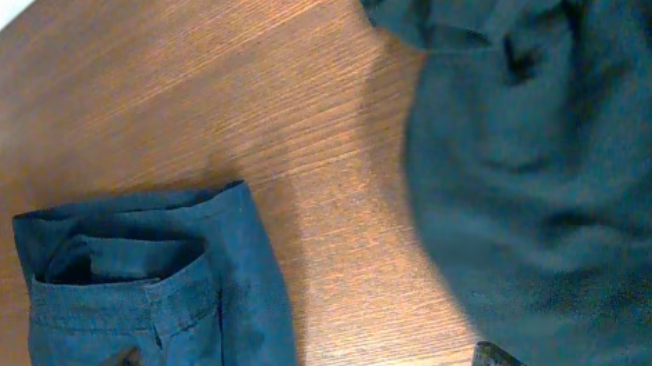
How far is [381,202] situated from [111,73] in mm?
266

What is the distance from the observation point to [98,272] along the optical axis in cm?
34.4

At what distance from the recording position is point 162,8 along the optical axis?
0.361 m

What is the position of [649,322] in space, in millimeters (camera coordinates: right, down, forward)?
(168, 72, 231)

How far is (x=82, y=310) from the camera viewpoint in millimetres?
339

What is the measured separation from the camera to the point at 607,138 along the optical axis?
0.780ft

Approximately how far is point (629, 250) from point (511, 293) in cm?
6.3

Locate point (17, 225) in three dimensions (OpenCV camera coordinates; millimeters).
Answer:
(-271, 37, 381)

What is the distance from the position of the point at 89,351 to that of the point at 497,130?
343 mm

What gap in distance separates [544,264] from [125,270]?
0.291m

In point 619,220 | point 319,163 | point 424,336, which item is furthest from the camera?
point 319,163

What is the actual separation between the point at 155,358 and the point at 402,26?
0.970 feet

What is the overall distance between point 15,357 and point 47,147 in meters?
0.242

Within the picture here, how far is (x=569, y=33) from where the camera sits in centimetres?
24.4

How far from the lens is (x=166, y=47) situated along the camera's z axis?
1.185 ft

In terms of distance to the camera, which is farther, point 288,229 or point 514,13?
point 288,229

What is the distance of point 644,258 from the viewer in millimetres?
232

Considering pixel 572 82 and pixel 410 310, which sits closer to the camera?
pixel 572 82

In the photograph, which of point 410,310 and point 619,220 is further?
point 410,310

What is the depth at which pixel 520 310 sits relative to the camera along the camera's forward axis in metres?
0.257

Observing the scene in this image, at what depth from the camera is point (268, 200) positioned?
327 mm

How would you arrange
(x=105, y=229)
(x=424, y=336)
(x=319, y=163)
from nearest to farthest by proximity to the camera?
(x=424, y=336), (x=319, y=163), (x=105, y=229)

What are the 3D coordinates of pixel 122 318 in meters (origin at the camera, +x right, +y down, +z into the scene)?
(-0.157, 0.104, 0.335)
